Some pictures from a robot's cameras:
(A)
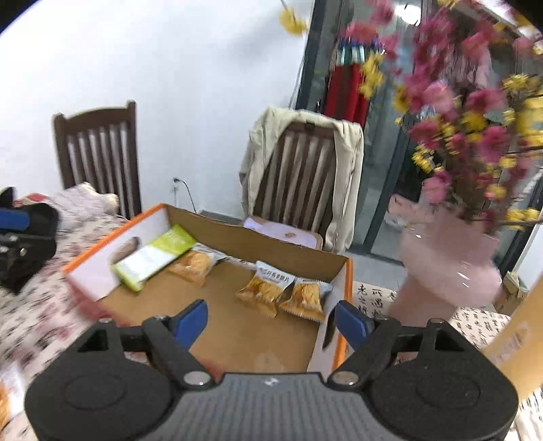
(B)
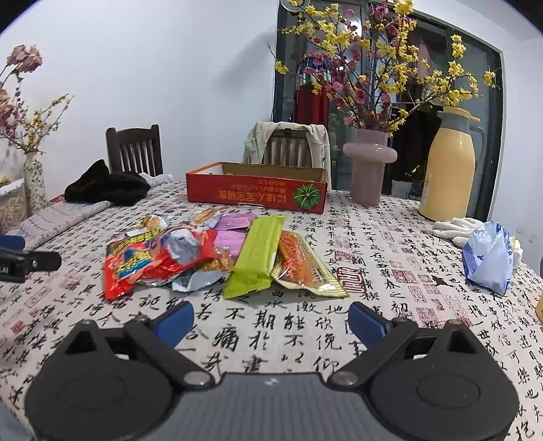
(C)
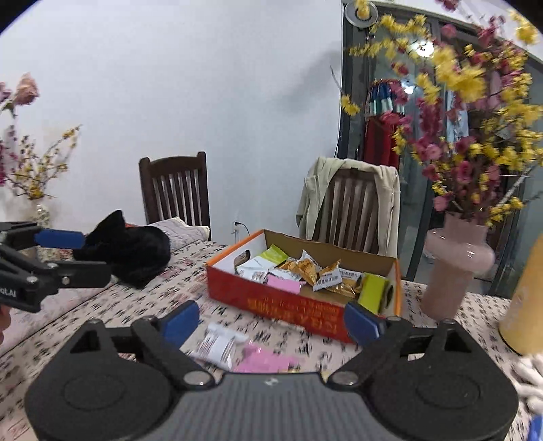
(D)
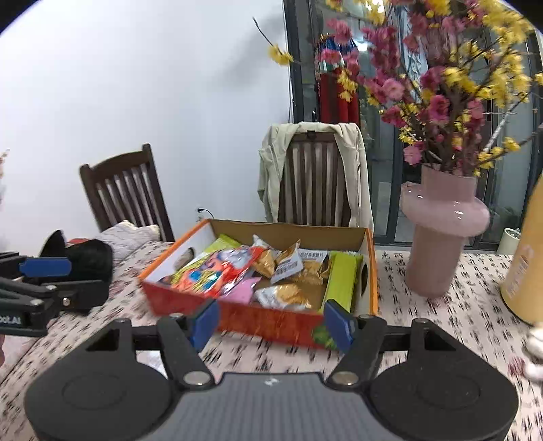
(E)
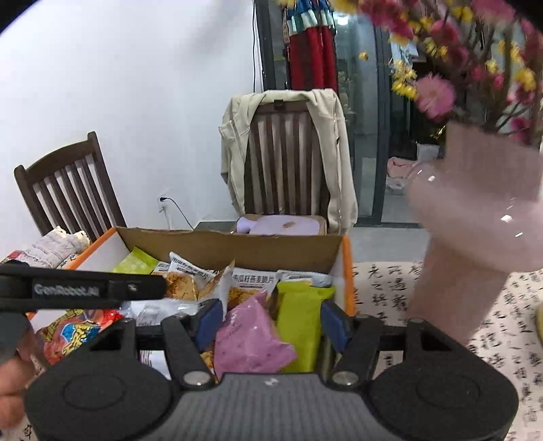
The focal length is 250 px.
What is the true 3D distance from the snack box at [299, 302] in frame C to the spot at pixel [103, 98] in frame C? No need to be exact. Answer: The Euclidean distance from the snack box at [299, 302] in frame C to the spot at pixel [103, 98] in frame C measures 87 cm.
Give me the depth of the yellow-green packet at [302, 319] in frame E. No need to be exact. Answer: The distance from the camera to the yellow-green packet at [302, 319] in frame E is 20 cm.
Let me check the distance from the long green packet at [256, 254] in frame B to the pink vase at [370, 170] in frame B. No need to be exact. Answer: The real-world distance between the long green packet at [256, 254] in frame B and the pink vase at [370, 170] in frame B is approximately 45 cm.
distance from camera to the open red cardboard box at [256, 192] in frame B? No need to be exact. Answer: The distance from the camera to the open red cardboard box at [256, 192] in frame B is 53 cm.
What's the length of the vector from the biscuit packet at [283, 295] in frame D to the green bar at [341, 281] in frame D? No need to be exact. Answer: The biscuit packet at [283, 295] in frame D and the green bar at [341, 281] in frame D are 9 cm apart.
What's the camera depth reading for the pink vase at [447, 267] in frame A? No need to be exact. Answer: The distance between the lens and the pink vase at [447, 267] in frame A is 22 cm.
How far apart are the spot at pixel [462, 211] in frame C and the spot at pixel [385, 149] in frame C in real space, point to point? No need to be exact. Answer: The spot at pixel [462, 211] in frame C and the spot at pixel [385, 149] in frame C sit about 94 cm from each other.
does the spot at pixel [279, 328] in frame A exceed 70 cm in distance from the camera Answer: no
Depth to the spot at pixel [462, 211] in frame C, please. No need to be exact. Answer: From the lens, the spot at pixel [462, 211] in frame C is about 34 cm away.
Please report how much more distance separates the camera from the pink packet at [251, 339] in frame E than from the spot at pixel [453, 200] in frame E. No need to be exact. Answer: Compared with the spot at pixel [453, 200] in frame E, the pink packet at [251, 339] in frame E is farther from the lens by 5 cm.
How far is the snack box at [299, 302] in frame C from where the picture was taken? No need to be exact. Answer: The z-distance from the camera to the snack box at [299, 302] in frame C is 36 cm.
